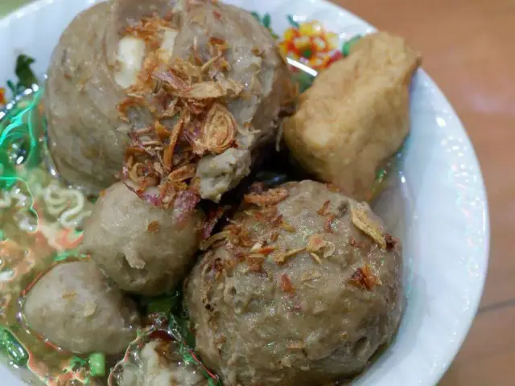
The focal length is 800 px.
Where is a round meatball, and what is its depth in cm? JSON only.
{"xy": [142, 240], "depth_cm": 21.7}
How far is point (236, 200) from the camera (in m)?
0.24
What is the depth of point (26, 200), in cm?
26.1
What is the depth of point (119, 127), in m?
0.23
